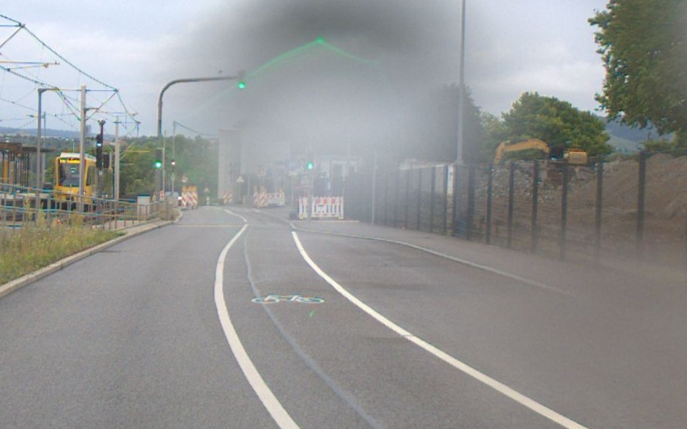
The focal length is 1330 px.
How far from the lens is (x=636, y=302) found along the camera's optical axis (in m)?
17.6

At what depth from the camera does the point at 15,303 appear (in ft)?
56.0

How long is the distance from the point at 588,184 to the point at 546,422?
1888cm

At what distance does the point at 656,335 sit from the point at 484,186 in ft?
75.2

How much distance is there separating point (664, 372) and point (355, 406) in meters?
3.23

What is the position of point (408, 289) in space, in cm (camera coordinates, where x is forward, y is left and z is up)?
(1958, -93, -105)

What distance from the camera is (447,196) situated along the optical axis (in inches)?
1663

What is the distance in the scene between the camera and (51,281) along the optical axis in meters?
21.1

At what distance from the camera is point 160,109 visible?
2513 inches

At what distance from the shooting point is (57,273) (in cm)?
2318

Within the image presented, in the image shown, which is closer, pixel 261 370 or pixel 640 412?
pixel 640 412

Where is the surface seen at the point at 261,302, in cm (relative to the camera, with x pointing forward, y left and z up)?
(1760, 109, -111)

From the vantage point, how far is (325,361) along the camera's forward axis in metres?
11.6

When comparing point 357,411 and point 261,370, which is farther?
point 261,370

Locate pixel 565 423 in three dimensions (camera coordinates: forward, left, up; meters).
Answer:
(8.96, -1.45, -1.31)

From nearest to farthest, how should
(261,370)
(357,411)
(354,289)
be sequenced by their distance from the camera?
1. (357,411)
2. (261,370)
3. (354,289)

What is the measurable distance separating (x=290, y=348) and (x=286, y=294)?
6197mm

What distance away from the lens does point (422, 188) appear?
47.0 m

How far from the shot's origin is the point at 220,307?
54.9ft

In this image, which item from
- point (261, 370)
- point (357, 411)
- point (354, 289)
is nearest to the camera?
point (357, 411)

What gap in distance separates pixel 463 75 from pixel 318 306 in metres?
25.6

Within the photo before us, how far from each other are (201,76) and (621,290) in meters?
46.5
